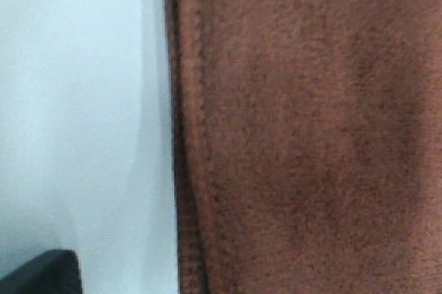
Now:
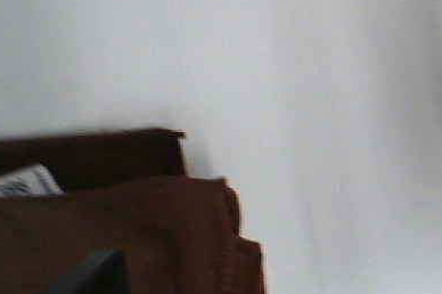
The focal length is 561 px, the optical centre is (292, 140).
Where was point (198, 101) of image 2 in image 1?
out of view
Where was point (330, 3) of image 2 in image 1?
out of view
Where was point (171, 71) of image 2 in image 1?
out of view
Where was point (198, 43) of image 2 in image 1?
out of view
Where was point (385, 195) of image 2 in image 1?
out of view
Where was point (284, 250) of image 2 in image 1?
out of view
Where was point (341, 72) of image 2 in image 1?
out of view
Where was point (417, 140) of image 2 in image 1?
out of view
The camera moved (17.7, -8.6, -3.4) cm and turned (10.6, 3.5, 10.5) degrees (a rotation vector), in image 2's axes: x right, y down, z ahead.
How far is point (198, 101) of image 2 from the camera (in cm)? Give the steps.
In image 1: out of view, so can't triangulate
Depth by eye: about 28.3 cm
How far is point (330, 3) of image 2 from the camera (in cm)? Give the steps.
In image 1: out of view, so can't triangulate
Depth by eye: about 33.7 cm
